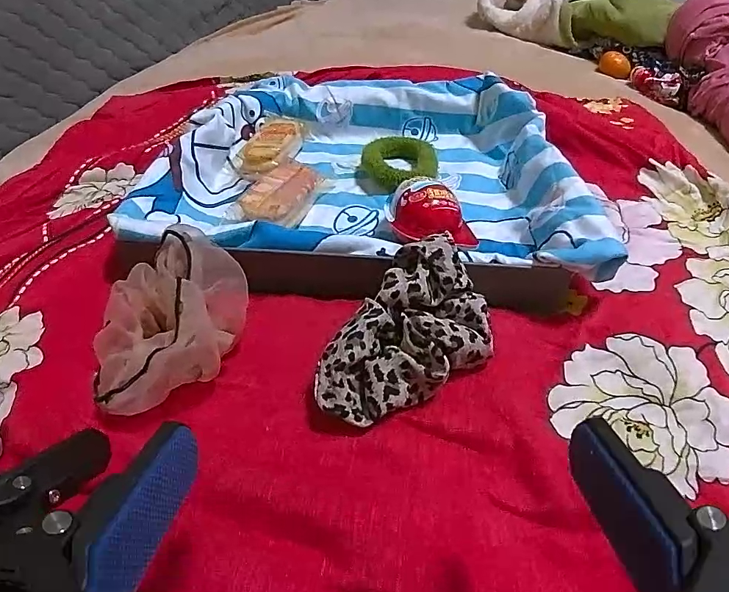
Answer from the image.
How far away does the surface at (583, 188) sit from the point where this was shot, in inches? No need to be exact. It's roughly 10 inches from the lens.
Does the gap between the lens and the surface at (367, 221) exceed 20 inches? no
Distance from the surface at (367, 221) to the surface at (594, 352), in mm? Looks like 185 millimetres.
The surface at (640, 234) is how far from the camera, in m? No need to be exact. I'd say 0.31 metres.
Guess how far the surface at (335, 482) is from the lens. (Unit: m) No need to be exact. Roughly 0.18 metres.
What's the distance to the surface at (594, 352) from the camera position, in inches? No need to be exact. Roughly 9 inches.
